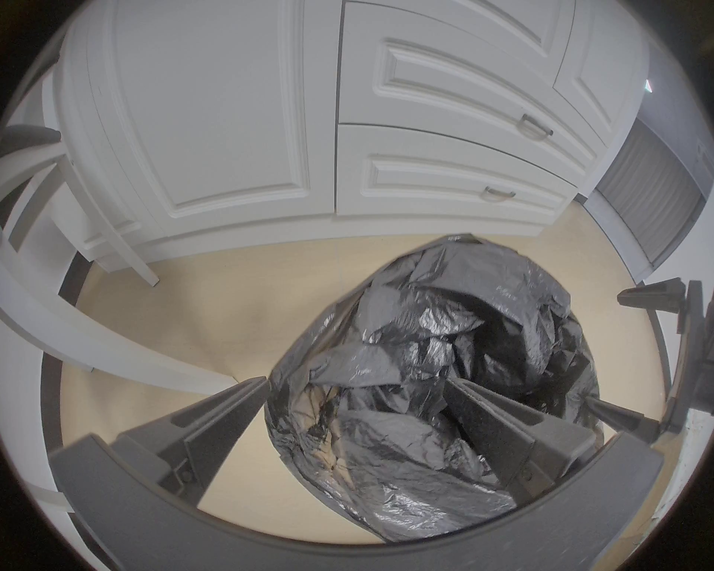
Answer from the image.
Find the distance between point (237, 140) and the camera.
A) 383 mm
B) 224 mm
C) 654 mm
B
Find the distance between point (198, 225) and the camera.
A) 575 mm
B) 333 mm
B
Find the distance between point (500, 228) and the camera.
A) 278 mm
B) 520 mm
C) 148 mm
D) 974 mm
B
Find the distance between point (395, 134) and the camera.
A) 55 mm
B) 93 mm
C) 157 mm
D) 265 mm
D
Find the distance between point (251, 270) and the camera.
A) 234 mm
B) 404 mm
B
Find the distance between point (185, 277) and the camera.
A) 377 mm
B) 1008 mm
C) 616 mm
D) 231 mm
A
